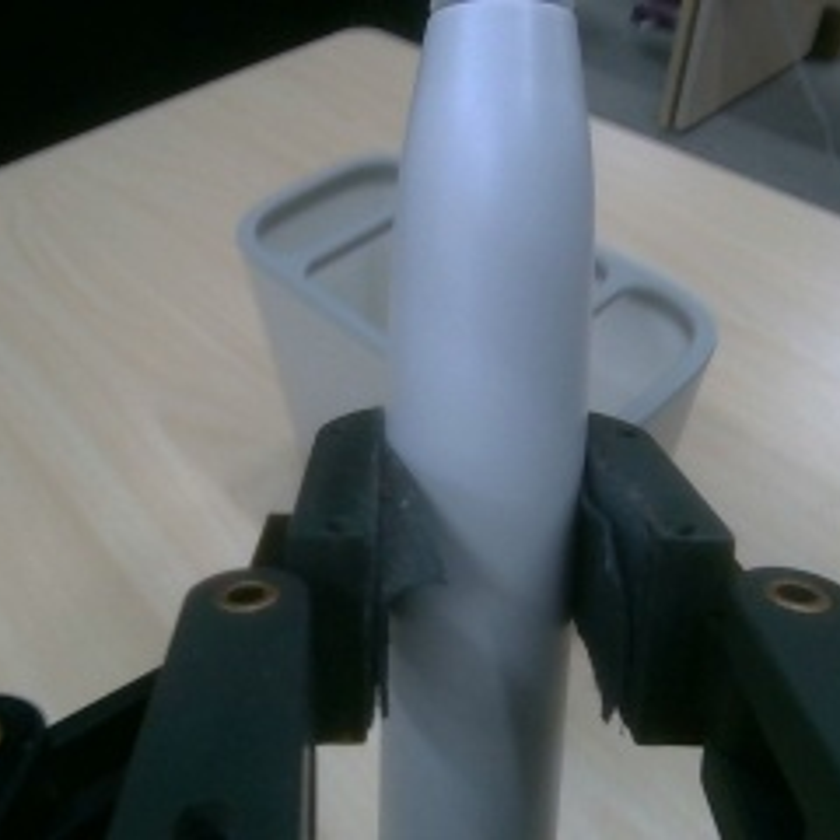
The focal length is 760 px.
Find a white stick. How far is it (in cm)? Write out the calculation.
Location: (491, 309)
Opposite edges: (391, 418), (583, 423)
Size in pixels = sqrt((583 - 391)^2 + (423 - 418)^2) = 192 px
True size: about 2.2 cm
Distance = focal length * true size / size in pixels = 760 * 2.2 / 192 = 8.7 cm
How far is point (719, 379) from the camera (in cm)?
35.4
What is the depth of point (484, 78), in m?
0.080
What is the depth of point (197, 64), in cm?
78.3
